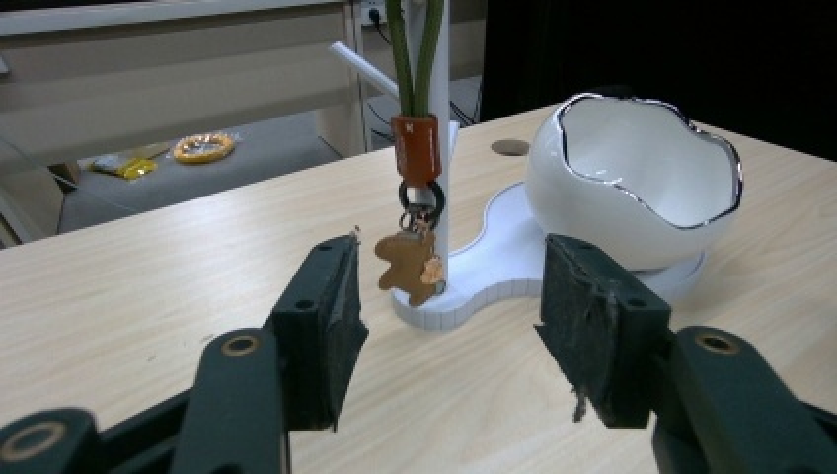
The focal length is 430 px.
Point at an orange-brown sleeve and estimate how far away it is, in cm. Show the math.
Pixel: (415, 149)
Edges: (414, 118), (419, 185)
Apparent size = √((419 − 414)² + (185 − 118)²) = 67 px
Physical size ≈ 3.4 cm
Depth = focal length × physical size / apparent size = 430 × 3.4 / 67 = 21.8 cm
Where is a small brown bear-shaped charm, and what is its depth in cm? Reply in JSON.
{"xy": [407, 265], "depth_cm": 24.9}
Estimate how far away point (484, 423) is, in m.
0.22
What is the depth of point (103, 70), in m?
1.21
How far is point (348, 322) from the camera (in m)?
0.09
